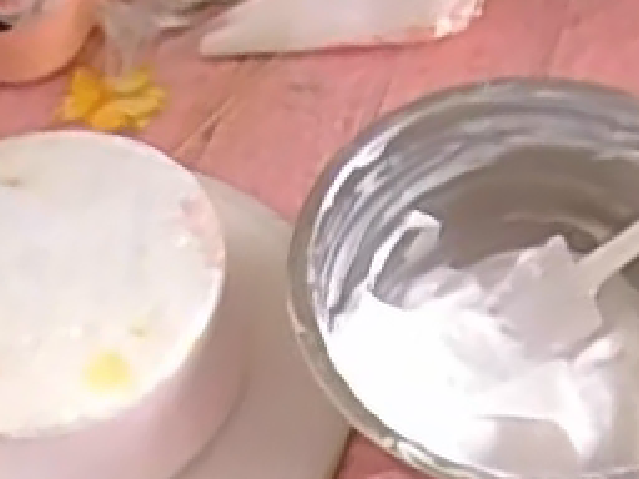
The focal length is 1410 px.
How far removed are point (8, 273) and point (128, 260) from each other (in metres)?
0.050

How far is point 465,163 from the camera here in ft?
2.045

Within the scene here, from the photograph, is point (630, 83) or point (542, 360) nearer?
point (542, 360)

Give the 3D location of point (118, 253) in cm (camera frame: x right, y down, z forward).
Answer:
(-8.2, 0.5, 58.0)

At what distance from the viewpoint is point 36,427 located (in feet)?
1.769

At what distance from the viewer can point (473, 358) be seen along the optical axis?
0.607 metres

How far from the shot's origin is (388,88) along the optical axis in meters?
0.732

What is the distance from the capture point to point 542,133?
611 mm

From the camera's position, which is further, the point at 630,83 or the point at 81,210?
the point at 630,83

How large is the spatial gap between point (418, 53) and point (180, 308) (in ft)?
0.794

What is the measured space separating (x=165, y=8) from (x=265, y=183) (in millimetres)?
124

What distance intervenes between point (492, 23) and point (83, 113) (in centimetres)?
22.1

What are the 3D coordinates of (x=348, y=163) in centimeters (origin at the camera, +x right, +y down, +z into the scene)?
(1.2, -3.1, 57.9)

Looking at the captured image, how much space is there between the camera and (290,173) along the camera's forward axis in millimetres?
717

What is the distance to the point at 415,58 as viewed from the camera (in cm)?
74.0

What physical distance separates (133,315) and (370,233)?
0.113 metres

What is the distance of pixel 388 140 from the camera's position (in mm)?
588

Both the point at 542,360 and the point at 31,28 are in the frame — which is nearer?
the point at 542,360

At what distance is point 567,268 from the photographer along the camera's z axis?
1.956 ft

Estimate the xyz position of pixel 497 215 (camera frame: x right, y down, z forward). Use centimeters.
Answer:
(8.2, -1.1, 64.6)

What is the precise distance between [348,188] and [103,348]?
119 mm
